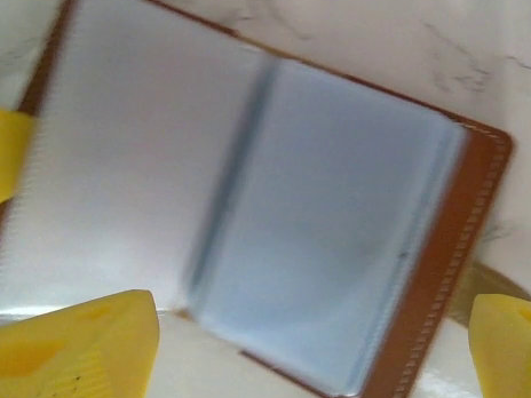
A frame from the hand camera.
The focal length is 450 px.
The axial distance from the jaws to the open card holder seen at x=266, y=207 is 0.055 m.
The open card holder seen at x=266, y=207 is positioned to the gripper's left.
